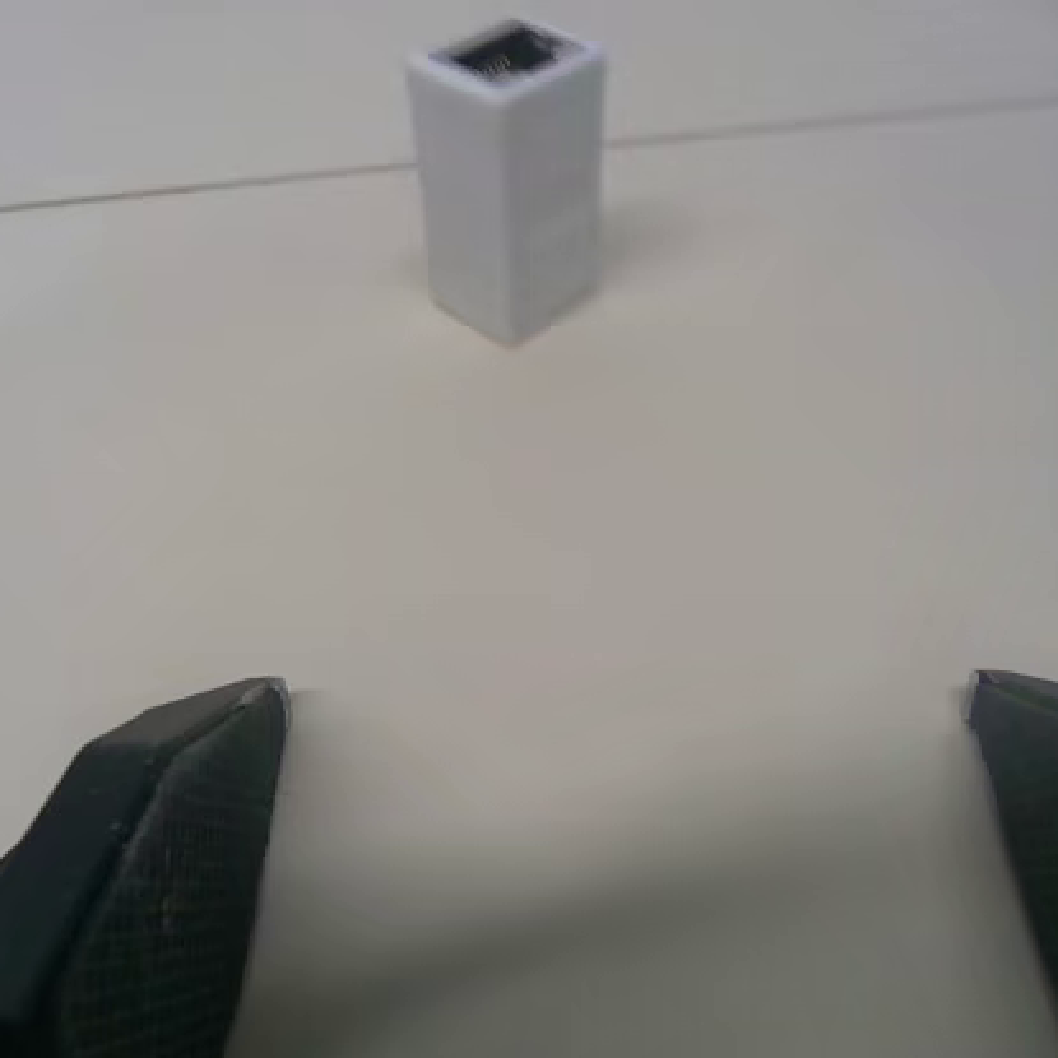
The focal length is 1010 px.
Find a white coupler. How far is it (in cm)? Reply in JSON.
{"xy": [508, 179], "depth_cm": 12.0}
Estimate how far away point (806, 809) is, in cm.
9.7
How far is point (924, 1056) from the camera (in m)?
0.083
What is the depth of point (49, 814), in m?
0.069
